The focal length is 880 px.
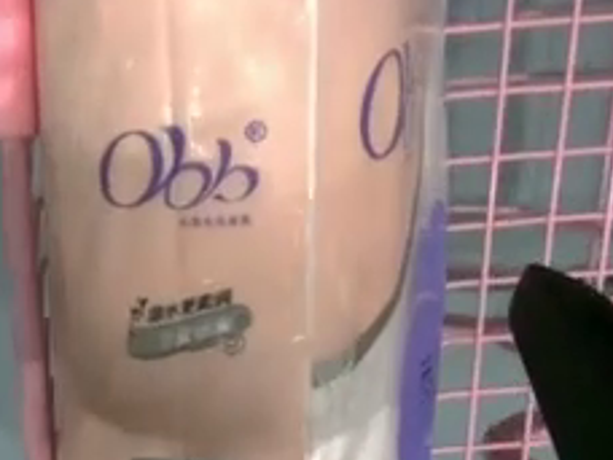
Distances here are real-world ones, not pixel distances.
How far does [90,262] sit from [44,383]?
0.044m

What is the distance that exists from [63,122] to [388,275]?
7.3cm

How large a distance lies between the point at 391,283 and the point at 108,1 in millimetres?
81

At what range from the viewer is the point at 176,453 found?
17.3 centimetres

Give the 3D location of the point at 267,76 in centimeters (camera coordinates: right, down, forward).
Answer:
(-0.8, -2.7, 16.1)

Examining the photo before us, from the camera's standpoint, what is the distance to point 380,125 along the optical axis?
0.583 feet

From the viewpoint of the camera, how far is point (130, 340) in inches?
6.74

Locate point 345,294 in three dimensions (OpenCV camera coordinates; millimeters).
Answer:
(7, 13, 179)

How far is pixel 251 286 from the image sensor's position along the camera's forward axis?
168 millimetres

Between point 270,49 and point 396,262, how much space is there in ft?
0.182

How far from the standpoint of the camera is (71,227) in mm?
175

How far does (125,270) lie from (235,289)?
0.022 meters

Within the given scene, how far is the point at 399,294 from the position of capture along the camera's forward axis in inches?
7.71

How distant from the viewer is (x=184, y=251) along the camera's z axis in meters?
0.165

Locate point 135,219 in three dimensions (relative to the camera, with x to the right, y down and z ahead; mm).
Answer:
(-33, -2, 166)

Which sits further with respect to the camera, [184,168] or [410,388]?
[410,388]

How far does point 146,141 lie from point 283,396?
56 mm

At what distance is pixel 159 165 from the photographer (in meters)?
0.163

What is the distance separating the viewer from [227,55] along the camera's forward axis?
0.159m
